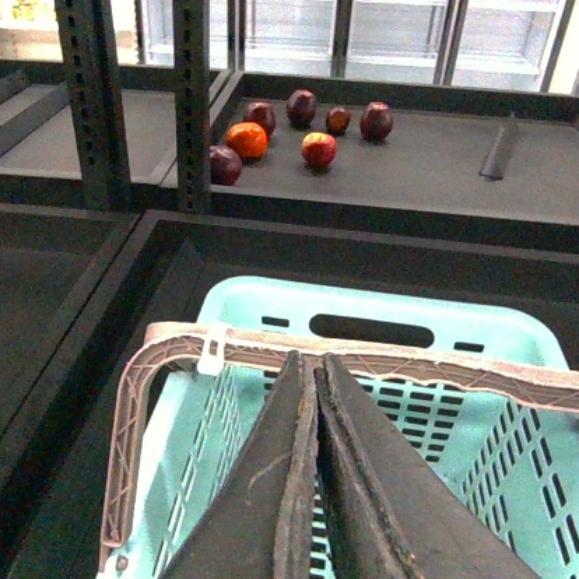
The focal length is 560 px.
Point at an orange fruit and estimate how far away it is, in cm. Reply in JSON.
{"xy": [246, 137], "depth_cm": 122.1}
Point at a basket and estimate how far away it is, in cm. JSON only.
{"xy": [547, 481], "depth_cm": 38.2}
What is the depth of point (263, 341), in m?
0.265
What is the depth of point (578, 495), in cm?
34.7
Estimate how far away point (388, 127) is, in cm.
134.5
